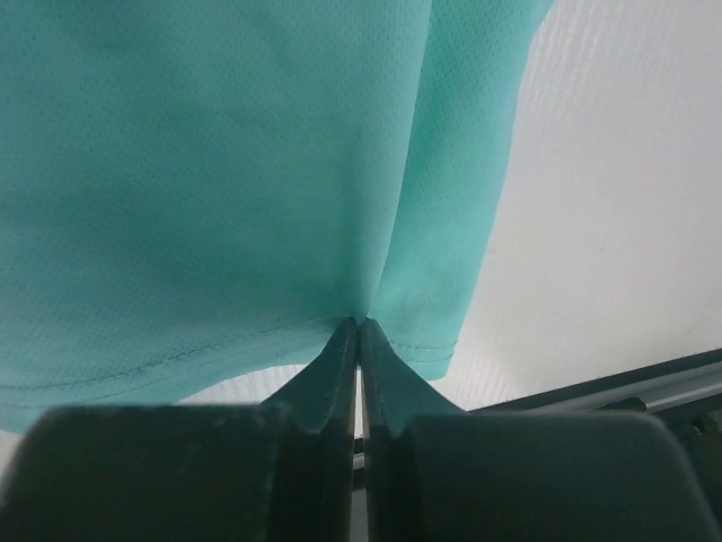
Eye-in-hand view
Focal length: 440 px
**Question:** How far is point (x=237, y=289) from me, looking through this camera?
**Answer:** 5.3in

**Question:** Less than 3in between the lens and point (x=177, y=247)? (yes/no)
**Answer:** no

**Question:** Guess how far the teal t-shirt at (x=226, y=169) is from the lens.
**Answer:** 4.6in

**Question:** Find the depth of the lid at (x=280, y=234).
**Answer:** no lid in this image

